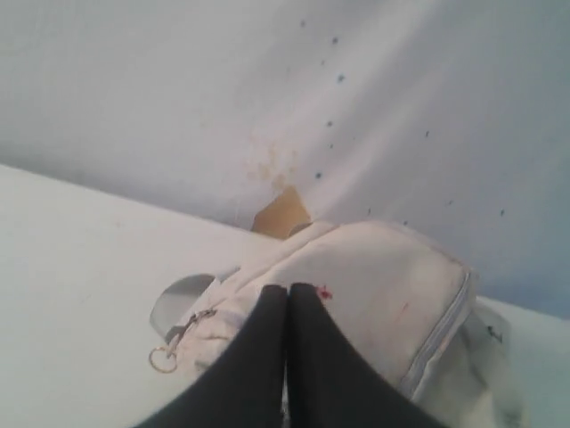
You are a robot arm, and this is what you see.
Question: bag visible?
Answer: Yes

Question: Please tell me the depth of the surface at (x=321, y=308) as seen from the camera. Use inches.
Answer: 3.9 in, roughly.

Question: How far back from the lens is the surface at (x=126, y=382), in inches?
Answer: About 18.6 in.

